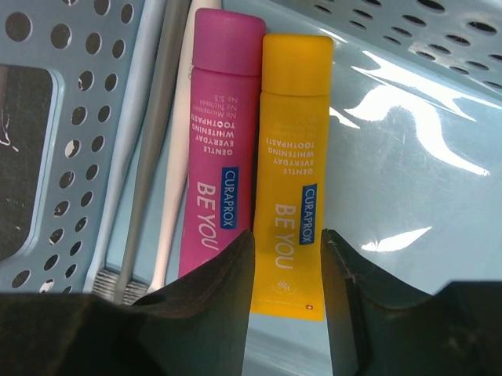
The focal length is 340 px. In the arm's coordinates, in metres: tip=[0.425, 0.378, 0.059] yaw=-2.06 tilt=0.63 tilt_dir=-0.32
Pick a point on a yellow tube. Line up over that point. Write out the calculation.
Yellow tube: pixel (288, 294)
Where the gripper would land: (290, 227)
Gap right in the image ≈ -0.003 m
Gap up in the image ≈ -0.046 m
Image right, in the arm's axes = (cos(yaw), sin(yaw)) = (cos(-2.06), sin(-2.06)) = (-0.470, -0.883)
Image up, in the arm's axes = (-sin(yaw), cos(yaw)) = (0.883, -0.470)
Move = gap right · image right + gap up · image up = -0.003 · (-0.470, -0.883) + (-0.046) · (0.883, -0.470) = (-0.039, 0.024) m
New position = tip + move = (0.425, 0.378) + (-0.039, 0.024) = (0.386, 0.402) m
Length of the move = √((-0.039)² + 0.024²) = 0.046 m
Lined up to begin with (within 0.02 m)? 0.046 ≥ 0.02, so no
